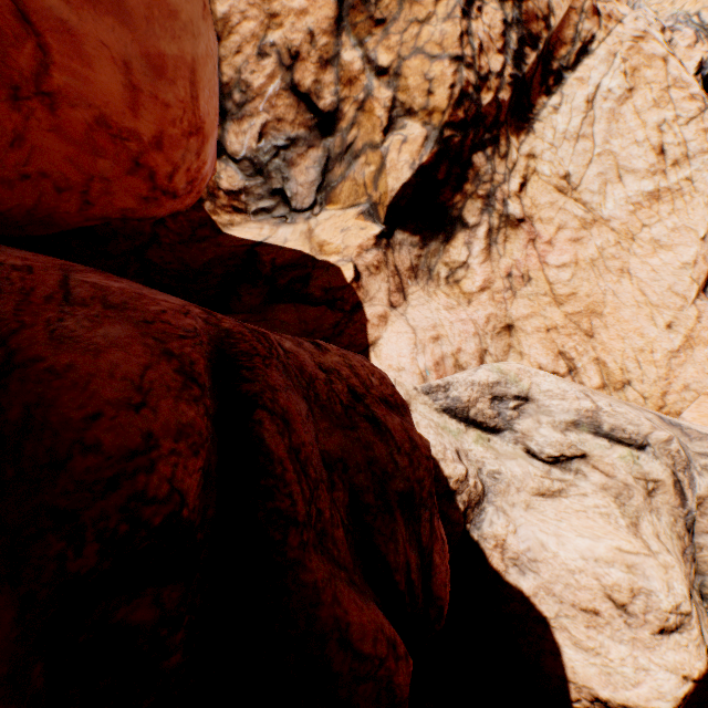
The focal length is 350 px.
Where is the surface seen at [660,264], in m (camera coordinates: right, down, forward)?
(11.98, -3.48, 13.82)

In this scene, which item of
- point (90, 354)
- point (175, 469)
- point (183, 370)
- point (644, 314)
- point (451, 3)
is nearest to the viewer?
point (175, 469)

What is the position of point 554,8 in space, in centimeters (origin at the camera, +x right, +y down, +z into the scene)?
(778, -1340, 1372)

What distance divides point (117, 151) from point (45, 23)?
152 cm

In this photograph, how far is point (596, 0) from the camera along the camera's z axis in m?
14.7

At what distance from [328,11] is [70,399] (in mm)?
16527

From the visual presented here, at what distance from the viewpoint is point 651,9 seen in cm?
1834

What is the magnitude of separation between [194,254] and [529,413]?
420 inches

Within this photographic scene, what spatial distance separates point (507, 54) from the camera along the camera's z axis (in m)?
12.9

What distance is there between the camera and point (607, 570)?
6375 mm

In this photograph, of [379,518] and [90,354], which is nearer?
[90,354]

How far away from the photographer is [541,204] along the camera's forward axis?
546 inches

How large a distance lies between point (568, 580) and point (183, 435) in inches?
301

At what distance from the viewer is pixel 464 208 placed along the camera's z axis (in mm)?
13523

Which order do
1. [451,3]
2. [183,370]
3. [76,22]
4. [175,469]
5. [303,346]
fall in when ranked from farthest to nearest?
[451,3]
[303,346]
[76,22]
[183,370]
[175,469]

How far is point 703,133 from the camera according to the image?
15.1 meters

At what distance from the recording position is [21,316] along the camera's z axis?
8.09 feet

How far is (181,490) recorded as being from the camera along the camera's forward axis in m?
2.11

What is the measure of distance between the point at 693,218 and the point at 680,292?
12.7 ft

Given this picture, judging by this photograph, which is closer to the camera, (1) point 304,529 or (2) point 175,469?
(2) point 175,469

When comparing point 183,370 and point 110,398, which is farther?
point 183,370

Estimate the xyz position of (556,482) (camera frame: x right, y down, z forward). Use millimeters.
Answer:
(4370, 2775, 7621)

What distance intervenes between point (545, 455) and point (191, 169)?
8.91m
